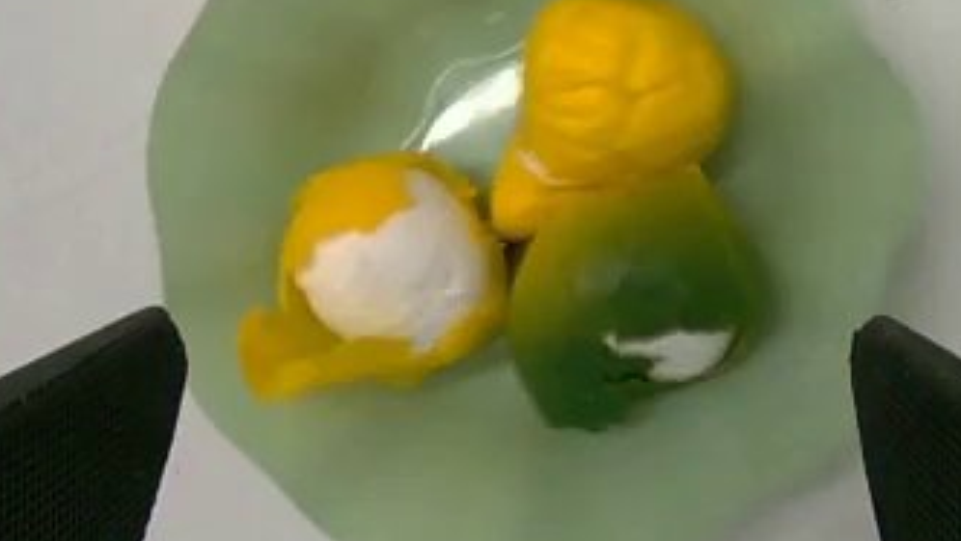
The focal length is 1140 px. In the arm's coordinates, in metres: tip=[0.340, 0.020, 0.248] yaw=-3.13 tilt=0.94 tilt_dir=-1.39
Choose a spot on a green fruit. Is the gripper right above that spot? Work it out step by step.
Green fruit: at (641, 284)
Spot straight below the gripper: (677, 297)
Error right in the image ≈ -0.009 m
Error up in the image ≈ 0.004 m
Image right, in the arm's axes = (cos(yaw), sin(yaw)) = (cos(-3.13), sin(-3.13)) = (-1.000, -0.012)
Image up, in the arm's axes = (-sin(yaw), cos(yaw)) = (0.012, -1.000)
Move = error right · image right + error up · image up = -0.009 · (-1.000, -0.012) + 0.004 · (0.012, -1.000) = (0.009, -0.004) m
New position = tip + move = (0.340, 0.020) + (0.009, -0.004) = (0.349, 0.016) m
Distance to move = √(0.009² + (-0.004)²) = 0.010 m
Lined up (within 0.02 m)? 0.010 < 0.02, so yes
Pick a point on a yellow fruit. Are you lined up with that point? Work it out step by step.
Yellow fruit: at (629, 94)
Spot straight below the gripper: (677, 297)
Error right in the image ≈ -0.014 m
Error up in the image ≈ 0.057 m
Image right, in the arm's axes = (cos(yaw), sin(yaw)) = (cos(-3.13), sin(-3.13)) = (-1.000, -0.012)
Image up, in the arm's axes = (-sin(yaw), cos(yaw)) = (0.012, -1.000)
Move = error right · image right + error up · image up = -0.014 · (-1.000, -0.012) + 0.057 · (0.012, -1.000) = (0.015, -0.057) m
New position = tip + move = (0.340, 0.020) + (0.015, -0.057) = (0.355, -0.037) m
Distance to move = √(0.015² + (-0.057)²) = 0.059 m
Lined up (within 0.02 m)? 0.059 ≥ 0.02, so no
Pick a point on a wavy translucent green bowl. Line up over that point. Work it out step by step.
Wavy translucent green bowl: at (371, 7)
Spot straight below the gripper: (677, 297)
Error right in the image ≈ -0.102 m
Error up in the image ≈ 0.090 m
Image right, in the arm's axes = (cos(yaw), sin(yaw)) = (cos(-3.13), sin(-3.13)) = (-1.000, -0.012)
Image up, in the arm's axes = (-sin(yaw), cos(yaw)) = (0.012, -1.000)
Move = error right · image right + error up · image up = -0.102 · (-1.000, -0.012) + 0.090 · (0.012, -1.000) = (0.103, -0.089) m
New position = tip + move = (0.340, 0.020) + (0.103, -0.089) = (0.443, -0.069) m
Distance to move = √(0.103² + (-0.089)²) = 0.136 m
Already lined up (within 0.02 m)? 0.136 ≥ 0.02, so no
